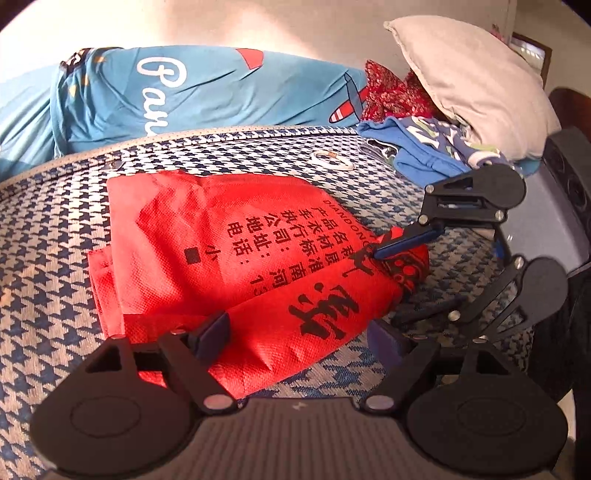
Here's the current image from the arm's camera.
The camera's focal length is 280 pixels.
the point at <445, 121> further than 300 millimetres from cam Yes
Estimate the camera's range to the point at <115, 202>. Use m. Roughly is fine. 0.16 metres
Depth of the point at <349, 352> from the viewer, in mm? 163 millimetres
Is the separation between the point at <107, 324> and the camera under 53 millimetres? No
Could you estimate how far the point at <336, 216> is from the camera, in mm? 237 millimetres
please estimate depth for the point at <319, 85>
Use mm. 499 millimetres
